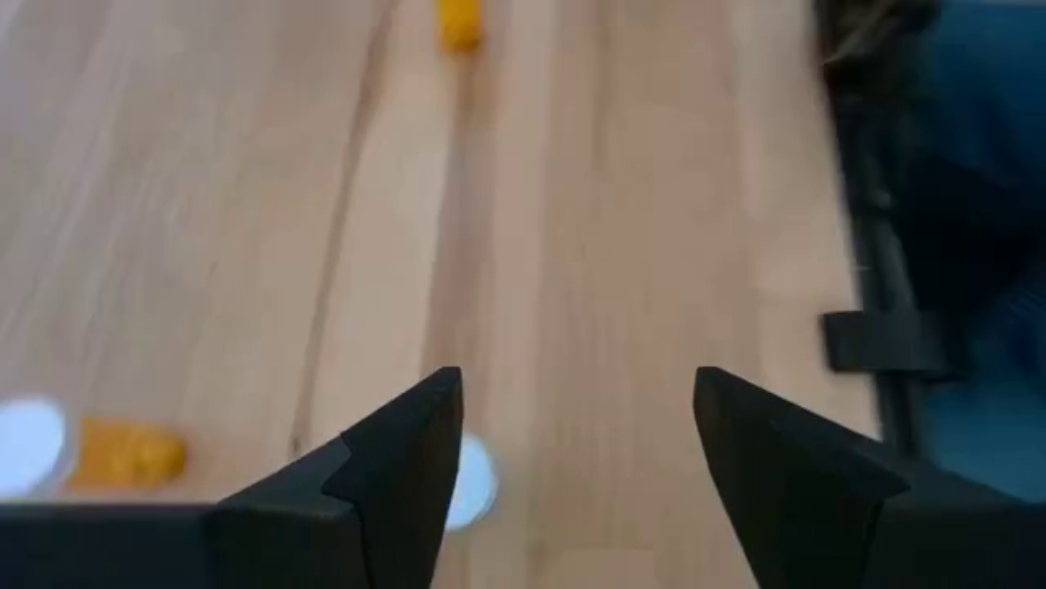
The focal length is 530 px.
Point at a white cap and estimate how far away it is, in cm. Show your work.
Location: (478, 476)
Endpoints: (468, 524), (483, 444)
Apparent size = sqrt((483 - 468)**2 + (524 - 444)**2) = 81 px
True size ~ 2.8 cm
Distance = focal length * true size / apparent size = 530 * 2.8 / 81 = 18.3 cm
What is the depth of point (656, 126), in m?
0.25
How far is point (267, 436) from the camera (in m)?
0.20
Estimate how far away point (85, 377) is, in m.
0.21
